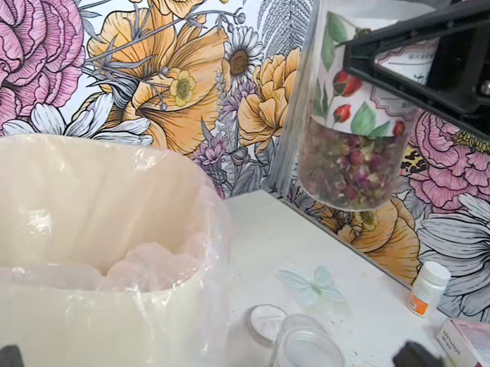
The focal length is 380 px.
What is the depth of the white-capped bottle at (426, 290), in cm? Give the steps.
Physical size ≈ 9.1 cm
Edges: (416, 314), (439, 264)
Apparent size = sqrt((439 - 416)^2 + (314 - 264)^2) = 55 px
Distance from the camera = focal length * physical size / apparent size = 380 * 9.1 / 55 = 62.9 cm
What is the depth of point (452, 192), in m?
0.720
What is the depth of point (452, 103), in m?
0.189
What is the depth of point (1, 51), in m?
0.514
